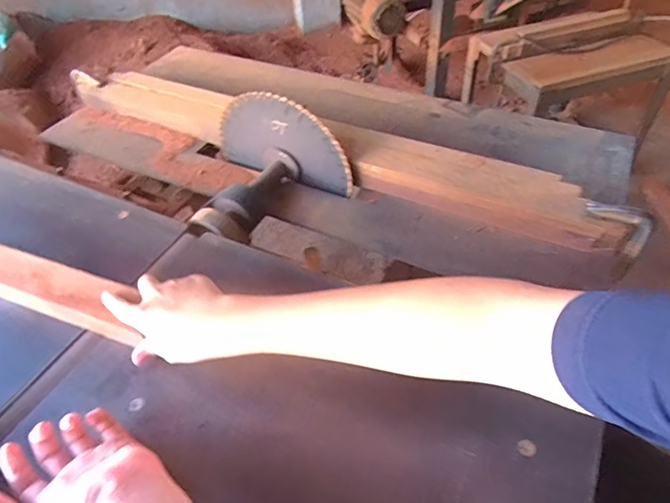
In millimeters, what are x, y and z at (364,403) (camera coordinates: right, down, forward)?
(28, 142, 442)

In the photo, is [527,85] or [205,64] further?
[527,85]

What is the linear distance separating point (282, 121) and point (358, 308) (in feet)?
1.362

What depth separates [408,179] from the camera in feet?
2.270

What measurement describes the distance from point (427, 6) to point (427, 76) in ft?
1.103

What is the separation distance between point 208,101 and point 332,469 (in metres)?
0.679

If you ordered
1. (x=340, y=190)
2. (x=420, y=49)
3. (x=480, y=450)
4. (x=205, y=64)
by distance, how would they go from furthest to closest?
1. (x=420, y=49)
2. (x=205, y=64)
3. (x=340, y=190)
4. (x=480, y=450)

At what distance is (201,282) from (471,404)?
28.0 cm

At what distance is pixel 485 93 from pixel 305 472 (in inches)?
77.89

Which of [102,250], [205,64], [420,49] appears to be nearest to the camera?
[102,250]

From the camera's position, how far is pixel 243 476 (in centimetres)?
41.5

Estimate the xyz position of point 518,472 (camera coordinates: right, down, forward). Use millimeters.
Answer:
(156, 188, 403)

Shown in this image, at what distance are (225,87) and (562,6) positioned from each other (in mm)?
1661

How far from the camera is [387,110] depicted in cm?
89.4

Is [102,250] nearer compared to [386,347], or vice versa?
[386,347]

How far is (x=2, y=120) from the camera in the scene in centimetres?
187.1

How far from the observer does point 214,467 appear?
42.4cm

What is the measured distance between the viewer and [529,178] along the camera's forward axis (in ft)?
2.174

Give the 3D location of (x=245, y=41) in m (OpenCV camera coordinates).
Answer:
(-0.474, -1.115, 2.516)

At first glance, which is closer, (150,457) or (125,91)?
(150,457)

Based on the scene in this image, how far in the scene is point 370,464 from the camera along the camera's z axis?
16.17 inches

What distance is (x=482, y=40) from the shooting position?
158.0 cm

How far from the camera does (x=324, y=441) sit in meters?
0.427
